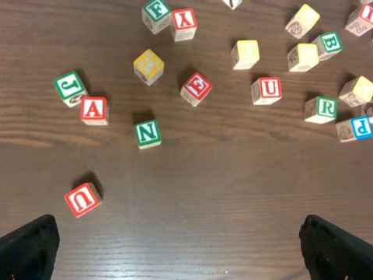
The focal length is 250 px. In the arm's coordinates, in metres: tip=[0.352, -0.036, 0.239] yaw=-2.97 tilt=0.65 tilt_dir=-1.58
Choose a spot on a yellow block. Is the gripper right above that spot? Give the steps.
Yellow block: pixel (148, 64)
Where the gripper would land: (151, 198)
Offset right in the picture ≈ -0.009 m
Offset up in the picture ≈ 0.172 m
Picture right, in the arm's axes = (cos(yaw), sin(yaw)) = (cos(-2.97), sin(-2.97)) = (-0.985, -0.171)
Picture up, in the arm's axes = (-sin(yaw), cos(yaw)) = (0.171, -0.985)
Move = offset right × picture right + offset up × picture up = -0.009 × (-0.985, -0.171) + 0.172 × (0.171, -0.985) = (0.038, -0.168) m
New position = tip + move = (0.352, -0.036) + (0.038, -0.168) = (0.390, -0.204) m
Length of the move = √(0.038² + (-0.168)²) = 0.172 m
Lined up (within 0.02 m)? 0.172 ≥ 0.02, so no
